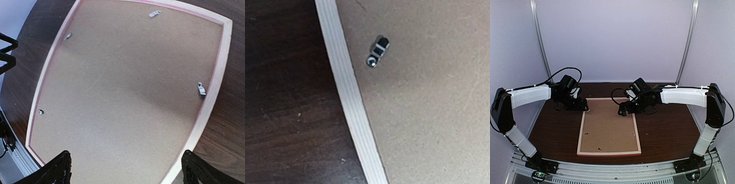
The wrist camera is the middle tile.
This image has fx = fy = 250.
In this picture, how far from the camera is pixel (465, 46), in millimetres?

194 millimetres

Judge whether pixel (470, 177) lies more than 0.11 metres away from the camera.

yep

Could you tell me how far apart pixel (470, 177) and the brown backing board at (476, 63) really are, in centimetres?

10.0 centimetres

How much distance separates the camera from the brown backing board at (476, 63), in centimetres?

19.5 centimetres

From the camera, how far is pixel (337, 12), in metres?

0.177 metres

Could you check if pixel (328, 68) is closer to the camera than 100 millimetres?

nope

